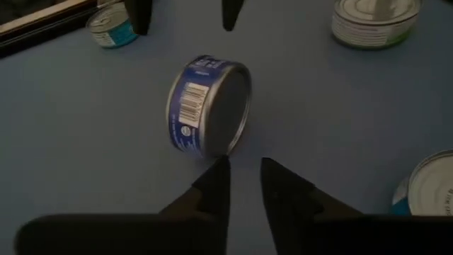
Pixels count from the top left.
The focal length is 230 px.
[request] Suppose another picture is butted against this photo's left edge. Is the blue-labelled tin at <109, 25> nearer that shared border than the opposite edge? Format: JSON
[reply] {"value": "yes"}
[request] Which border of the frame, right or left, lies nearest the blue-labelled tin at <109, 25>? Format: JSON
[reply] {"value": "left"}
